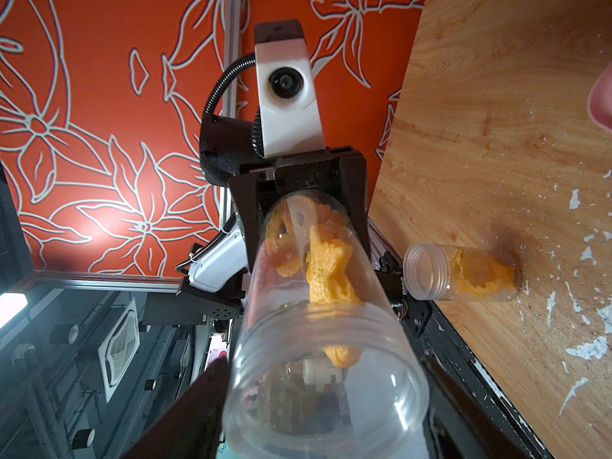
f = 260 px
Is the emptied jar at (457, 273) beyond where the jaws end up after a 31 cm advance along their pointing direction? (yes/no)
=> no
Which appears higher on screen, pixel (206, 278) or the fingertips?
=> pixel (206, 278)
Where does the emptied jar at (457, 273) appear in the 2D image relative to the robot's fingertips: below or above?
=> above
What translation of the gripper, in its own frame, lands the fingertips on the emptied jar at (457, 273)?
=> right by 15.6 cm, down by 9.6 cm, forward by 18.5 cm
